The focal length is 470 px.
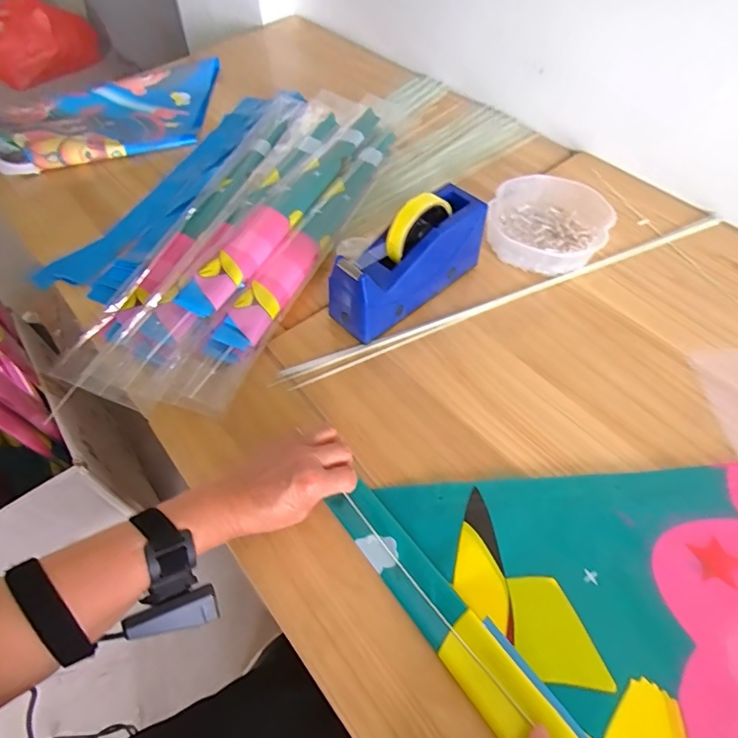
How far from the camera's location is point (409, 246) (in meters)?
0.545

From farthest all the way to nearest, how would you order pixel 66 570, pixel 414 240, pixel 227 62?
1. pixel 227 62
2. pixel 414 240
3. pixel 66 570

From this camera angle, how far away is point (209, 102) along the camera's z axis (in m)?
0.944

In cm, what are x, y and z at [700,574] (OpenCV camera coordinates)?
(28.9, 18.0, 41.6)

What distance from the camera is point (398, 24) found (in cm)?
136.3

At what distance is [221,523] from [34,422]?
41.3 centimetres

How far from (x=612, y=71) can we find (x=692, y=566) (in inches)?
27.80

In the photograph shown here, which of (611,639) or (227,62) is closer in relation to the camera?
(611,639)

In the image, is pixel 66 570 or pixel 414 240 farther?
pixel 414 240

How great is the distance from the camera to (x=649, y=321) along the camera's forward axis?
583mm

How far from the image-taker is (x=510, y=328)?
579 millimetres

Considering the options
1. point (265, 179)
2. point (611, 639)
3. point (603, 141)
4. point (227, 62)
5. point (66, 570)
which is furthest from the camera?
point (227, 62)

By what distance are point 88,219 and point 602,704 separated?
1.088 metres

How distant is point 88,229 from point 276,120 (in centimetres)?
44.9

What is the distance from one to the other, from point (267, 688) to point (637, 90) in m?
0.917

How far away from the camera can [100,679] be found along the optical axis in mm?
785

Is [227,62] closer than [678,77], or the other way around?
[678,77]

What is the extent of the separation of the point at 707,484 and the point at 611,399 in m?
0.116

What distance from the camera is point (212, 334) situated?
0.535 m

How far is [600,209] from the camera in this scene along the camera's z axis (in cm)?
67.4

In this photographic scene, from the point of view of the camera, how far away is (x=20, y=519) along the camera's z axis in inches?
22.38

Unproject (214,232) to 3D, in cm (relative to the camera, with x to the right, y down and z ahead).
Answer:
(-20.8, -18.1, 63.1)

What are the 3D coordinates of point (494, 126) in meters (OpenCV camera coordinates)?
(0.218, -0.423, 0.860)
